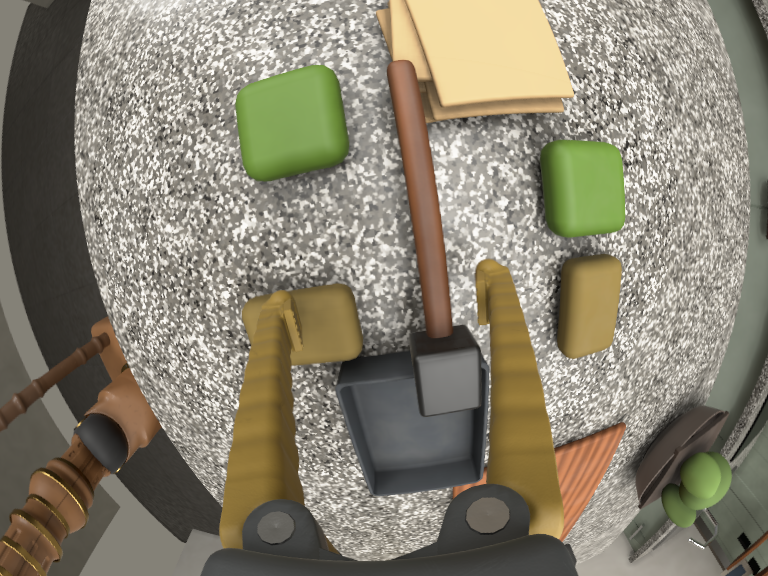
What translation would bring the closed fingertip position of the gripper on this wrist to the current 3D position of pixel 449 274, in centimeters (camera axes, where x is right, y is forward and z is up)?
(6.3, 5.4, 2.1)

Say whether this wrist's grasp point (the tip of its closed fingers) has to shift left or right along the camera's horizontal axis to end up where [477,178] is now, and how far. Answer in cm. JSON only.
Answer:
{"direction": "right", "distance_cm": 8.7}

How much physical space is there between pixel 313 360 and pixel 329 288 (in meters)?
0.072

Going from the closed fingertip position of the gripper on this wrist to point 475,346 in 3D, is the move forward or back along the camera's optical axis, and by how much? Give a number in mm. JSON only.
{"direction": "back", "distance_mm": 26}

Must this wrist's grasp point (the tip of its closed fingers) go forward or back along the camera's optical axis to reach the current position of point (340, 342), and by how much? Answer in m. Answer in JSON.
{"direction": "forward", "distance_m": 0.032}

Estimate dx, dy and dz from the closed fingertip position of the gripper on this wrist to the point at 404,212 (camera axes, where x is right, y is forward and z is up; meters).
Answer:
(0.018, 0.036, 0.078)

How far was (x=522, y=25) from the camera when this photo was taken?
16.7cm

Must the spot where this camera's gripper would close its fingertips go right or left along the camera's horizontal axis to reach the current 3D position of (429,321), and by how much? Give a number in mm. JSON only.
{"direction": "right", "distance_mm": 34}

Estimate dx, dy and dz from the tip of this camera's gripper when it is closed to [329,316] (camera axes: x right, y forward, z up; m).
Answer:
(-0.049, 0.025, -0.017)

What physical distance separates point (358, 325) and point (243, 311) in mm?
112

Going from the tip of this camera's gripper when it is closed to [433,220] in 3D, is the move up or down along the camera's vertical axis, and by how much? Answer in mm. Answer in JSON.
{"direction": "up", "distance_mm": 56}

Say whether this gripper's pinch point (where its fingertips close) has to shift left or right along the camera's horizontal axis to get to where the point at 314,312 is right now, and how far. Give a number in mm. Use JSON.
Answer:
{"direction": "left", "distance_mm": 63}

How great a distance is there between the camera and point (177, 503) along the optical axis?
1.991m

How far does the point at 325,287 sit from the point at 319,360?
2.78 inches

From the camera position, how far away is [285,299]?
21.4 cm

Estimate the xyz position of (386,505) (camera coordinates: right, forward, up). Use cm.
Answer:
(0.4, 41.0, -36.8)

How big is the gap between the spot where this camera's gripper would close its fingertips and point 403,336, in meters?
0.088

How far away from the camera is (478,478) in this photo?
1.056ft

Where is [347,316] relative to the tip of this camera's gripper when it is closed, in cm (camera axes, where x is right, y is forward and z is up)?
(-3.4, 2.8, -1.7)

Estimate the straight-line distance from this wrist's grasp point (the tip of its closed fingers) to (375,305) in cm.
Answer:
6.5
